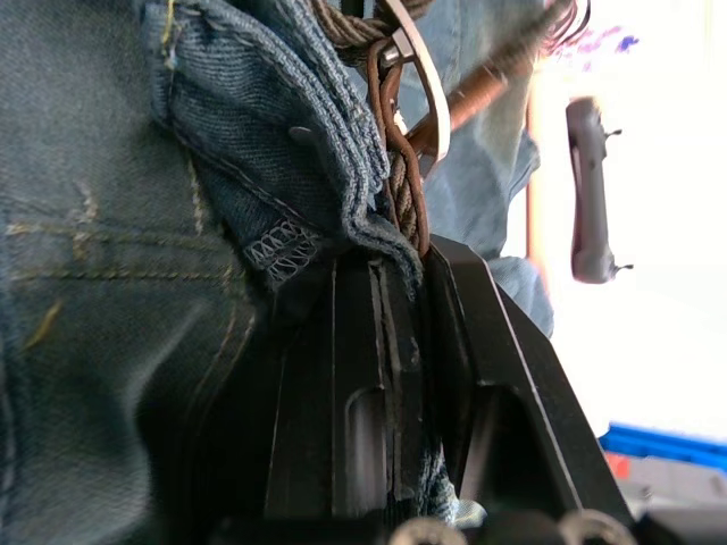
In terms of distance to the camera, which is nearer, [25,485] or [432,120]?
[25,485]

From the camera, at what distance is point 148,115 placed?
0.087 metres

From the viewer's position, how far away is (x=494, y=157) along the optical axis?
269 mm

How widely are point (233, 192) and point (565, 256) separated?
46.1cm

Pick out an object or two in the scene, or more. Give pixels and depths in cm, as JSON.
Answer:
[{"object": "silver buckle", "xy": [407, 51], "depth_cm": 8.1}]

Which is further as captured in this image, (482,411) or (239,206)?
(239,206)

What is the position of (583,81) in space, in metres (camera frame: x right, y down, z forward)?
(0.328, -0.278, 0.662)

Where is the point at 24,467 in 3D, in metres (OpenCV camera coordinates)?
(-0.047, 0.028, 0.061)

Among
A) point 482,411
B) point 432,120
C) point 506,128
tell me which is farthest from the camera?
point 506,128

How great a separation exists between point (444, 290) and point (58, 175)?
6.8 cm

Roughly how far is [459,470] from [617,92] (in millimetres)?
719

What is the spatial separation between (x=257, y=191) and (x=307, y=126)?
23mm

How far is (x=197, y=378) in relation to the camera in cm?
9.0

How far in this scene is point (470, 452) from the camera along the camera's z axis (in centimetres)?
6.3

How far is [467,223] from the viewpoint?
0.882 feet

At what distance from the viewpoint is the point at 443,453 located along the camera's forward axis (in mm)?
70

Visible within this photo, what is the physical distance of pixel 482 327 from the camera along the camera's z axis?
6.4cm

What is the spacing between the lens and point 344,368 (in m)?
0.061
